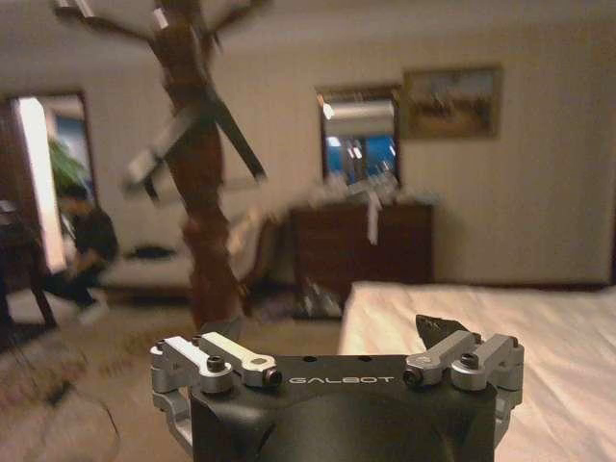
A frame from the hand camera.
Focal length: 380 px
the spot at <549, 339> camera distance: 117 centimeters
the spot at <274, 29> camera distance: 347 centimeters
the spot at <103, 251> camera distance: 332 centimeters
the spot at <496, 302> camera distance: 150 centimeters
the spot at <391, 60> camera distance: 337 centimeters
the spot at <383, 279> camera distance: 315 centimeters
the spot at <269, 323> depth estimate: 303 centimeters
